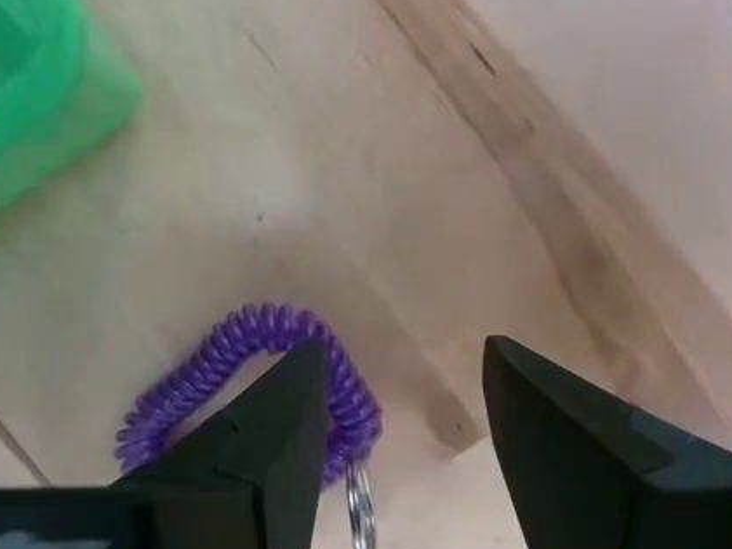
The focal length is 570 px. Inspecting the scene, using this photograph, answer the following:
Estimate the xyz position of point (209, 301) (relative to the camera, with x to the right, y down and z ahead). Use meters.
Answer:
(-0.033, 0.006, 0.118)

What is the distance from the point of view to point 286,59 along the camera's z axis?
0.361ft

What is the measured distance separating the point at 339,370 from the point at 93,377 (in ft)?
0.18

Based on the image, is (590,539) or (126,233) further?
(126,233)

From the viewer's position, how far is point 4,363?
121 mm

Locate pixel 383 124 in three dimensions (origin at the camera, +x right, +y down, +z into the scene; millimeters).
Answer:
(3, -30, 112)

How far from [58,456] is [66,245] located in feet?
0.16

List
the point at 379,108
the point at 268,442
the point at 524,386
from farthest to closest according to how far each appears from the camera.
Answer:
the point at 379,108
the point at 524,386
the point at 268,442

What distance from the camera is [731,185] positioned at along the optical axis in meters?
0.11

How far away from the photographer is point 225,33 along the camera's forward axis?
109 millimetres

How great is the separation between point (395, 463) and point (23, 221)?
93 millimetres

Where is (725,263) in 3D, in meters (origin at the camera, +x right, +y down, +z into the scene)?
(0.074, -0.002, 0.116)

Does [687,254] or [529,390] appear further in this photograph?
[687,254]

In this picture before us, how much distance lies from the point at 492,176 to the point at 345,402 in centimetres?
5.5

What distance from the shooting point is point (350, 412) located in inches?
4.66

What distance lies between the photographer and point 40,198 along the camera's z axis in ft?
0.38

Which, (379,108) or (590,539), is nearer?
(590,539)

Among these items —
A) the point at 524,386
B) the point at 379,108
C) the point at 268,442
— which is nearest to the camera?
the point at 268,442

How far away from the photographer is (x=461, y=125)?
11.2cm

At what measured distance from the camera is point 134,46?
10.9 centimetres

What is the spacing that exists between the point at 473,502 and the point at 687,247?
0.231 ft

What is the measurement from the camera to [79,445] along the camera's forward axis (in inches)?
4.88
